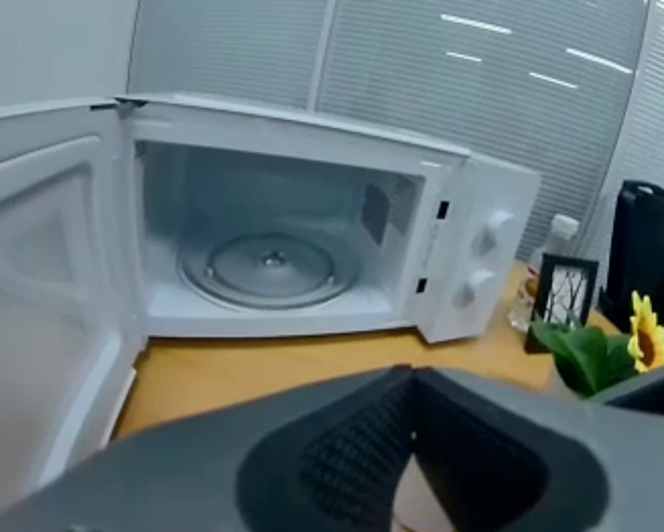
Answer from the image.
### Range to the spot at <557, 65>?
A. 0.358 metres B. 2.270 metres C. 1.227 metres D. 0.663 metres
D. 0.663 metres

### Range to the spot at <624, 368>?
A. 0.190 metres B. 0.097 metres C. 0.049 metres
A. 0.190 metres

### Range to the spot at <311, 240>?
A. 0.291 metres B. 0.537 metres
B. 0.537 metres

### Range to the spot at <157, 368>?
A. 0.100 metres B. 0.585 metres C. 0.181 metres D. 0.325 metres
D. 0.325 metres

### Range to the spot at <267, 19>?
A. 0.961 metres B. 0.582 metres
A. 0.961 metres

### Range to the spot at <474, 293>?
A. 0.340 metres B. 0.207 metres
A. 0.340 metres

